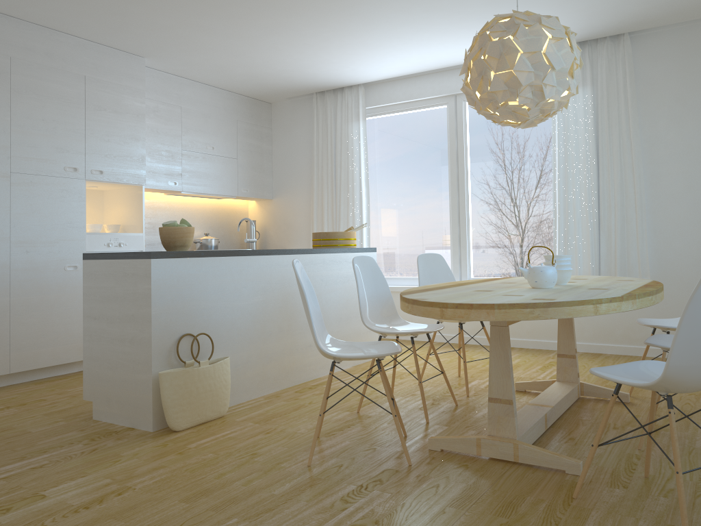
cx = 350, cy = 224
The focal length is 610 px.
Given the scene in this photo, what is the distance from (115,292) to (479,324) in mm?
3565

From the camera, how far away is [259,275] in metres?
3.95

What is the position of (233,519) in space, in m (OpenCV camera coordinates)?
(-0.41, 1.04, 2.13)

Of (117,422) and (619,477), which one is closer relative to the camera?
(619,477)

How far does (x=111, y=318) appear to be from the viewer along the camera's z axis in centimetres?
339

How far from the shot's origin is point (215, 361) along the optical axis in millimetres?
3540

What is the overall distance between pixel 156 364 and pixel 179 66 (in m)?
3.43

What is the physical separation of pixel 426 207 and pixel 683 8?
2811 millimetres

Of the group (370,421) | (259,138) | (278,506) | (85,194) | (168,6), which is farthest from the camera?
(259,138)

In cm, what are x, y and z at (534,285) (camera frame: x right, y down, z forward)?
(91, 30, 299)

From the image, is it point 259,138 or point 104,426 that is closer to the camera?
point 104,426

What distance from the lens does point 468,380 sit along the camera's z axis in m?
4.26

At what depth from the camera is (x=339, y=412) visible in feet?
11.5

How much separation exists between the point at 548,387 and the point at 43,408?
10.1 feet

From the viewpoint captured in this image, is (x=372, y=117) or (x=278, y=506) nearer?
(x=278, y=506)

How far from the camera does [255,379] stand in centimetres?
388

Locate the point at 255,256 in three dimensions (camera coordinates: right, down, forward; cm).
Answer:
(-61, 21, 393)

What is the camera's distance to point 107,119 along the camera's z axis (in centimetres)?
511

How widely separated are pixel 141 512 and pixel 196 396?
1.07 meters

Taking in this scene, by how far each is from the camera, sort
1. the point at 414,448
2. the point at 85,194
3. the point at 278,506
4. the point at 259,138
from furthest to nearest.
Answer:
the point at 259,138
the point at 85,194
the point at 414,448
the point at 278,506

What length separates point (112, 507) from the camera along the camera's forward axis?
7.38ft

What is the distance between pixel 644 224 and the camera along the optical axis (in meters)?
5.00

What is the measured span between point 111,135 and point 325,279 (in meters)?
2.25
